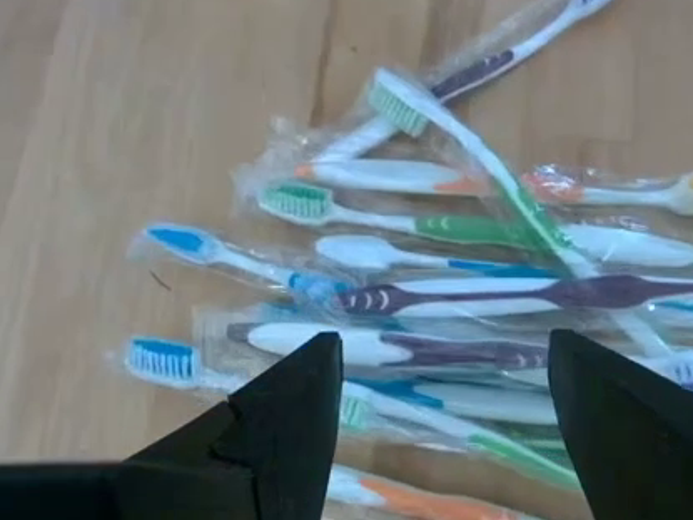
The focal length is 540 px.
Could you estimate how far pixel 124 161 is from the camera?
0.853 feet

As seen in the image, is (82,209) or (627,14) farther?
(82,209)

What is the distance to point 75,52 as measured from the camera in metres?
0.279

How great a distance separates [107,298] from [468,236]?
6.25 inches

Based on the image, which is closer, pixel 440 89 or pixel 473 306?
pixel 473 306

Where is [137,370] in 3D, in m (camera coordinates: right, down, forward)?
(-0.080, 0.042, 0.215)

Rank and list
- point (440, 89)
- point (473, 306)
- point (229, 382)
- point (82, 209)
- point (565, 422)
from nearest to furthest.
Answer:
point (565, 422) → point (473, 306) → point (229, 382) → point (440, 89) → point (82, 209)

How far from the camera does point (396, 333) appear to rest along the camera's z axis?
0.621 ft

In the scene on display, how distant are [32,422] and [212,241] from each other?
0.110 m

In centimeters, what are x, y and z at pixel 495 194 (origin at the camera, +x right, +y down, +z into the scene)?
(5.8, -2.5, 20.5)

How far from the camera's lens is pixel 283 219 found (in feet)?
0.757

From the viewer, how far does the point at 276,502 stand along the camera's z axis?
0.068m

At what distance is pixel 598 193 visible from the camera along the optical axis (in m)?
0.211

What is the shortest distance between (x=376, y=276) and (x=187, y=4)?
0.173 metres

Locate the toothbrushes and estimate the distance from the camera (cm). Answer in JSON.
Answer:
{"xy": [523, 283], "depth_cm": 18.7}

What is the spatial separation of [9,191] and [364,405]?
0.203 m

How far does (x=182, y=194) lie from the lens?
0.821 feet

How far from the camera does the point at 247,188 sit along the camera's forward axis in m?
0.244
